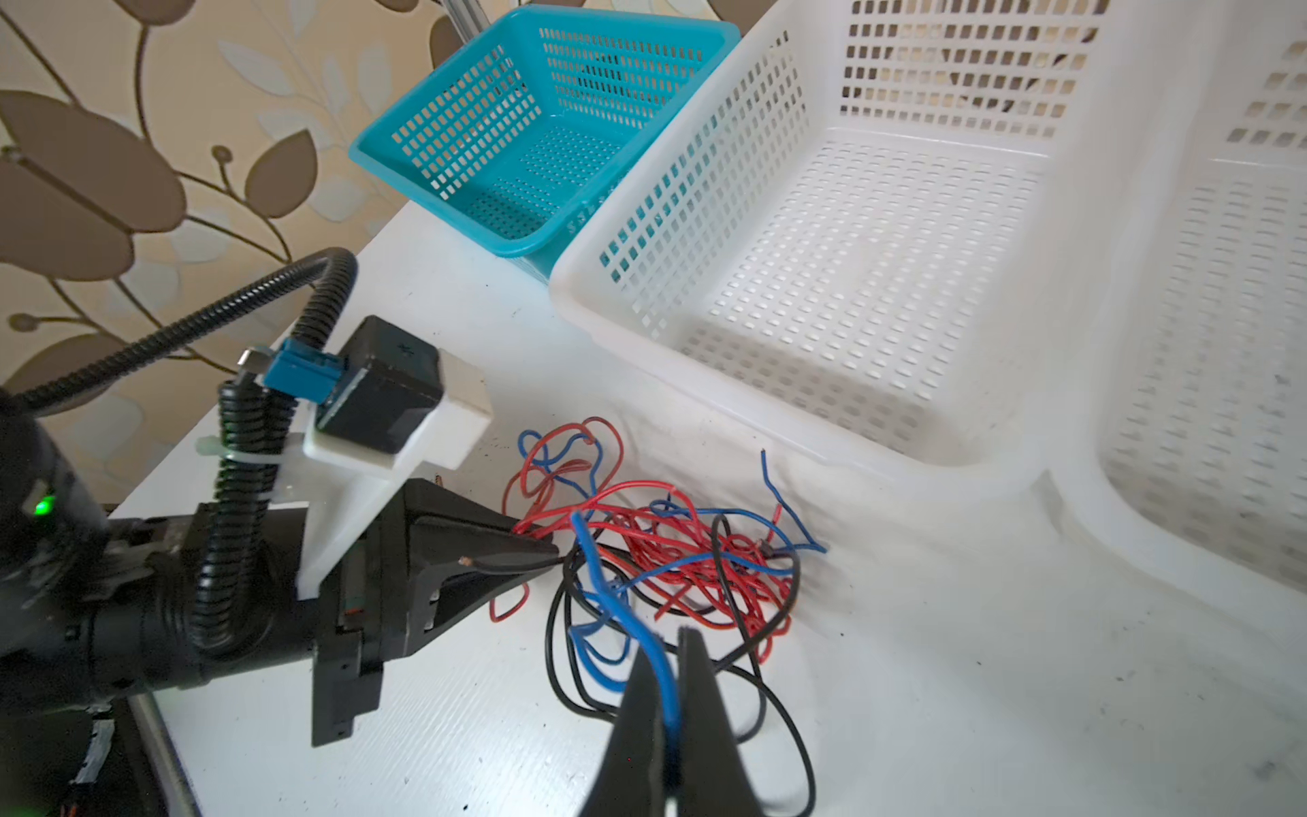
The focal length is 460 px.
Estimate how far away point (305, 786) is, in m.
0.286
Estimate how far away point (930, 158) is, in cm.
37.1
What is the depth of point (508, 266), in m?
0.477
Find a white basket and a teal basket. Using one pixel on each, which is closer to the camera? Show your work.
White basket: at (837, 257), depth ≈ 35.3 cm
Teal basket: at (519, 134), depth ≈ 58.0 cm
Depths: 35.3 < 58.0
Closer: white basket
